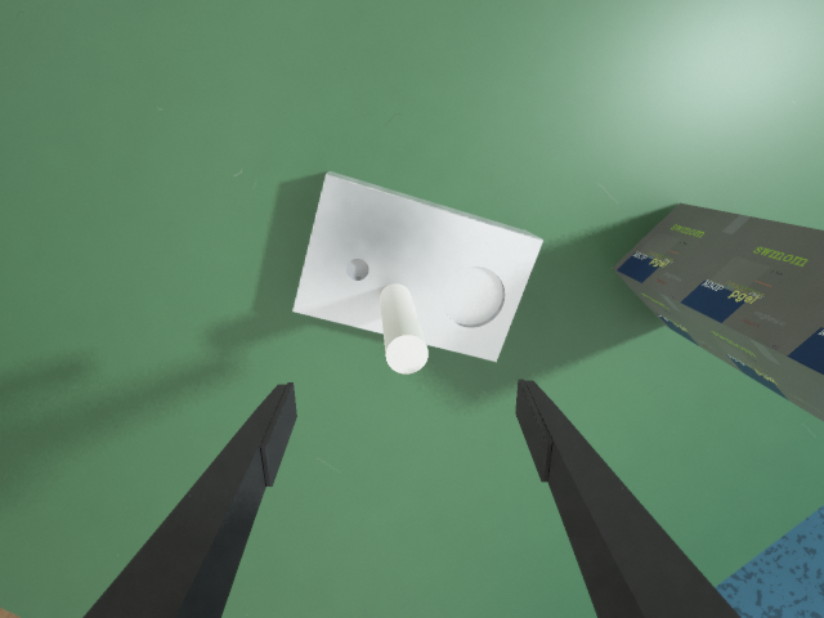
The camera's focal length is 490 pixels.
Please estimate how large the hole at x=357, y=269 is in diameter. About 1.0 centimetres.
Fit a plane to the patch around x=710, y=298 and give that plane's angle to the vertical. About 0°.
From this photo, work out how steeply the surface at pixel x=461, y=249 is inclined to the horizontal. About 0°.
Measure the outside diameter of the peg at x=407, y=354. About 1.5 centimetres.
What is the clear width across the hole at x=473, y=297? About 3.1 centimetres.
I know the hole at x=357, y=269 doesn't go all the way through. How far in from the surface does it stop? About 0.7 centimetres.
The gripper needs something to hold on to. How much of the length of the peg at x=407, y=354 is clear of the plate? About 6.4 centimetres.
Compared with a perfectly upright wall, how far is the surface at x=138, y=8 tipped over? About 90°.
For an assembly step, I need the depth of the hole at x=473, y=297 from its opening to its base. About 0.4 centimetres.
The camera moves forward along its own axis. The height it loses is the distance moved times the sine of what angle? About 70°.
